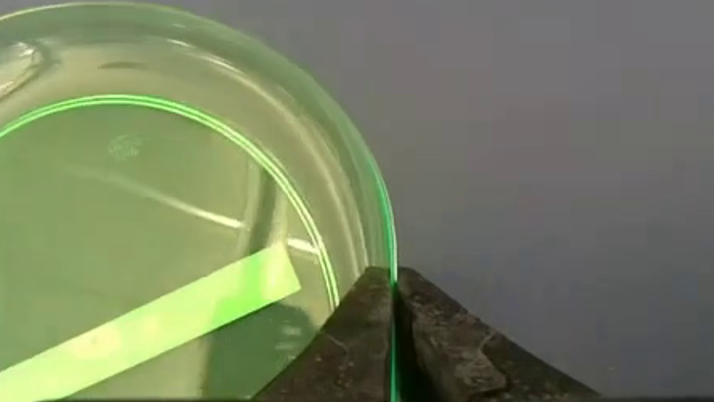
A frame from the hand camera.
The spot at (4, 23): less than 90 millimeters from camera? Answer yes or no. no
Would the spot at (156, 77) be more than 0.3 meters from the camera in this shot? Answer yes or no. no
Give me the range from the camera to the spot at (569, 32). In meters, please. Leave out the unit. 0.116
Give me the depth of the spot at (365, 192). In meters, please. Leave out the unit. 0.121
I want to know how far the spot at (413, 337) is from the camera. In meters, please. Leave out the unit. 0.080
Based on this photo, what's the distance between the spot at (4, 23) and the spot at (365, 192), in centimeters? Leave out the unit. 10.4
